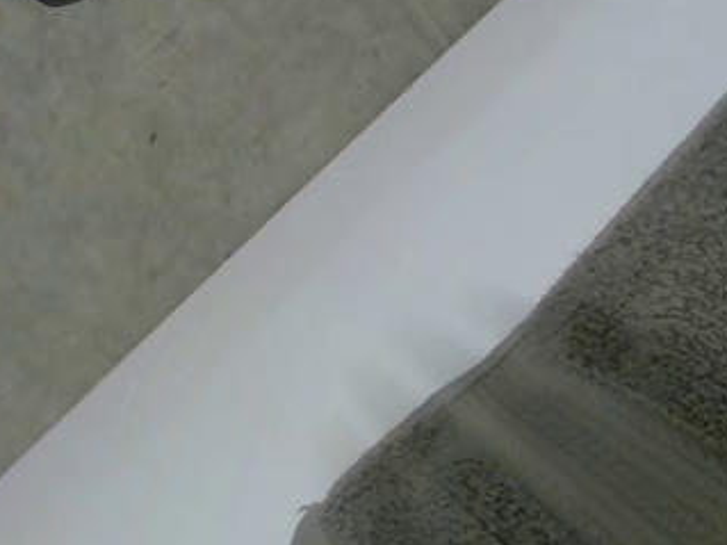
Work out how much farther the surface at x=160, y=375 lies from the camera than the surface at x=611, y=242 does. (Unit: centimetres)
The front-to-back separation from the surface at x=611, y=242 back to the surface at x=160, y=375 is 25.1 cm.

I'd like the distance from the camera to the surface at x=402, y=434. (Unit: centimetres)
The surface at x=402, y=434 sits 32.6 cm from the camera.

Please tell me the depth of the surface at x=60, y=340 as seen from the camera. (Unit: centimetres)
Relative to the camera, the surface at x=60, y=340 sits at a depth of 63.9 cm.

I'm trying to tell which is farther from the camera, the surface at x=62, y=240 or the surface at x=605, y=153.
Looking at the surface at x=62, y=240 and the surface at x=605, y=153, the one further back is the surface at x=62, y=240.

